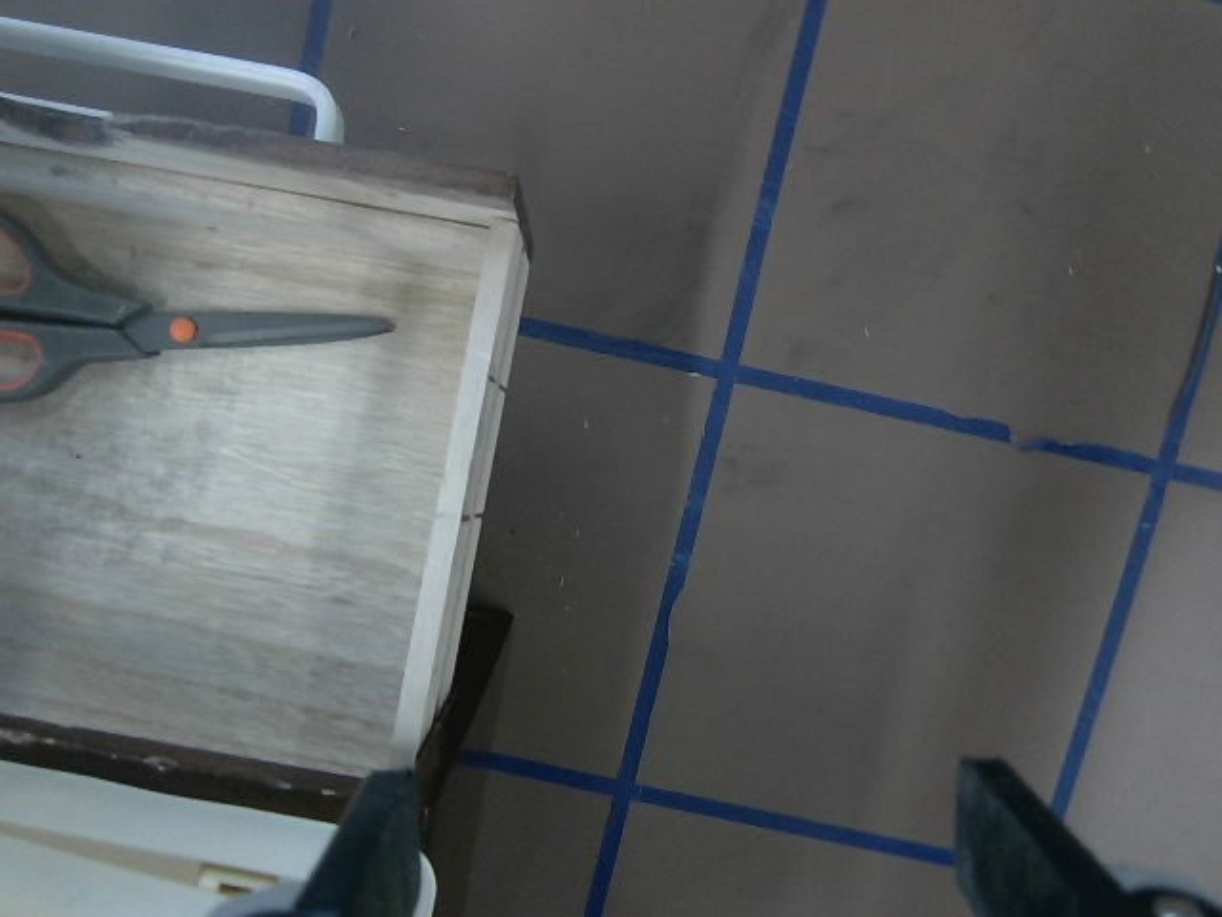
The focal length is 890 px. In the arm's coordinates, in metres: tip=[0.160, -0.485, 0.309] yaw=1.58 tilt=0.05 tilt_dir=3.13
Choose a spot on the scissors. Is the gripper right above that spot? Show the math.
Scissors: at (62, 325)
Spot straight below the gripper: (642, 538)
Gap right in the image ≈ -0.230 m
Gap up in the image ≈ 0.107 m
Image right, in the arm's axes = (cos(yaw), sin(yaw)) = (cos(1.58), sin(1.58)) = (-0.009, 1.000)
Image up, in the arm's axes = (-sin(yaw), cos(yaw)) = (-1.000, -0.009)
Move = gap right × image right + gap up × image up = -0.230 × (-0.009, 1.000) + 0.107 × (-1.000, -0.009) = (-0.105, -0.231) m
Target = tip + move = (0.160, -0.485) + (-0.105, -0.231) = (0.055, -0.716) m
Length of the move = √((-0.105)² + (-0.231)²) = 0.254 m
Lined up (within 0.02 m)? 0.254 ≥ 0.02, so no
